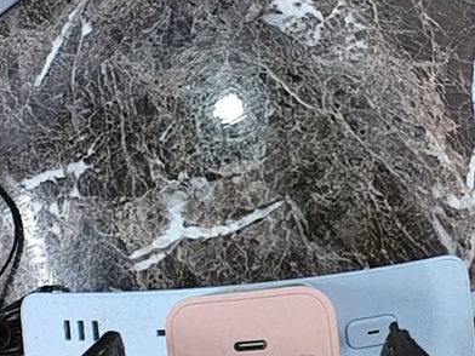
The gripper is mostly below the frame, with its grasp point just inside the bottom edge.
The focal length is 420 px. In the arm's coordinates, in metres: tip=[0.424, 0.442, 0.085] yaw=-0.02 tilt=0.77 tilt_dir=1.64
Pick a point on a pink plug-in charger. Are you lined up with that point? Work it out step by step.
Pink plug-in charger: pixel (256, 343)
Going straight down, the gripper lands at: (253, 354)
Gap right in the picture: about 0.001 m
Gap up in the picture: about 0.003 m
Picture right, in the arm's axes = (cos(yaw), sin(yaw)) = (cos(-0.02), sin(-0.02)) = (1.000, -0.020)
Picture up, in the arm's axes = (-sin(yaw), cos(yaw)) = (0.020, 1.000)
Move = gap right * picture right + gap up * picture up = 0.001 * (1.000, -0.020) + 0.003 * (0.020, 1.000) = (0.001, 0.003) m
New position = tip + move = (0.424, 0.442) + (0.001, 0.003) = (0.425, 0.445) m
Distance to move = sqrt(0.001^2 + 0.003^2) = 0.003 m
Lined up (within 0.02 m)? 0.003 < 0.02, so yes
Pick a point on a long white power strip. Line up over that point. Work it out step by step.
Long white power strip: pixel (423, 294)
Going straight down, the gripper lands at: (253, 354)
Gap right in the picture: about 0.056 m
Gap up in the picture: about 0.011 m
Picture right, in the arm's axes = (cos(yaw), sin(yaw)) = (cos(-0.02), sin(-0.02)) = (1.000, -0.020)
Picture up, in the arm's axes = (-sin(yaw), cos(yaw)) = (0.020, 1.000)
Move = gap right * picture right + gap up * picture up = 0.056 * (1.000, -0.020) + 0.011 * (0.020, 1.000) = (0.056, 0.010) m
New position = tip + move = (0.424, 0.442) + (0.056, 0.010) = (0.480, 0.452) m
Distance to move = sqrt(0.056^2 + 0.010^2) = 0.057 m
Lined up before the move (within 0.02 m)? 0.057 >= 0.02, so no
